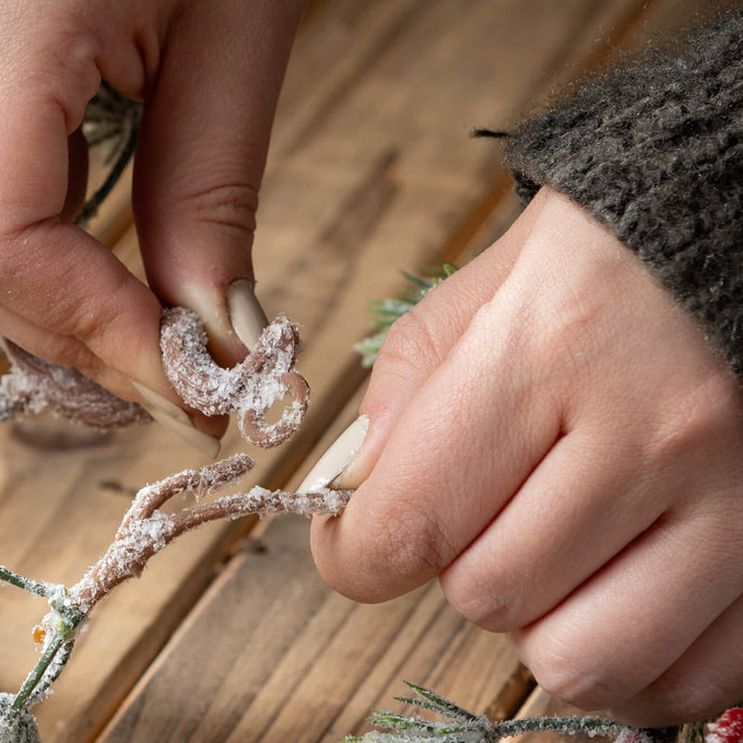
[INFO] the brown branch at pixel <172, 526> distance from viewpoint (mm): 352
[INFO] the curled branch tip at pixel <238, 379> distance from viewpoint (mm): 369
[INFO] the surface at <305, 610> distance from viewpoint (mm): 437
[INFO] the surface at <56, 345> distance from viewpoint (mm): 388
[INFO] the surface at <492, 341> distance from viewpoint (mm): 334
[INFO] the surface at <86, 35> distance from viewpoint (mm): 363
